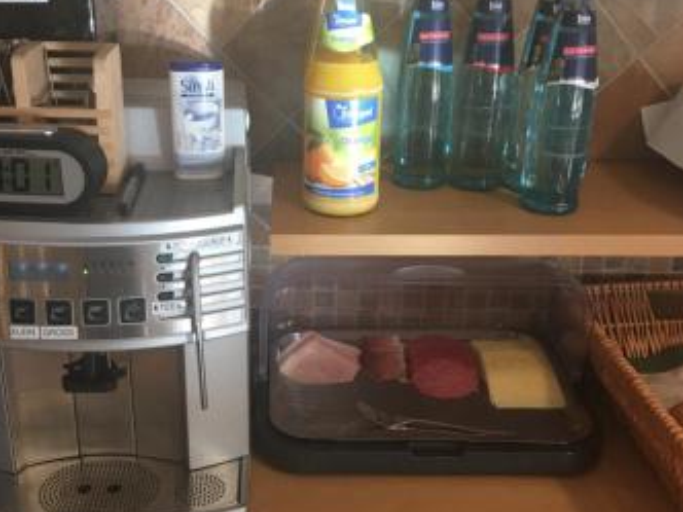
camera to the slice of cheese at pixel (519, 375) longer than camera to the orange juice bottle at pixel (342, 89)? Return a boolean. Answer: True
camera to the point at (422, 181) longer than camera to the point at (64, 208)? Return a boolean. Answer: True
Tell me the distance from the camera to the black container tray at pixel (414, 451). Answer: 1.54 metres
Depth of the plastic food container at pixel (422, 369) from the viewer? Answer: 1.64 metres
What's the spatial distance between the plastic food container at pixel (422, 369) and the point at (531, 134)? Answer: 0.32 metres
depth of the point at (286, 153) Answer: 1.68 metres
Estimate depth: the point at (531, 134). Answer: 1.54 metres
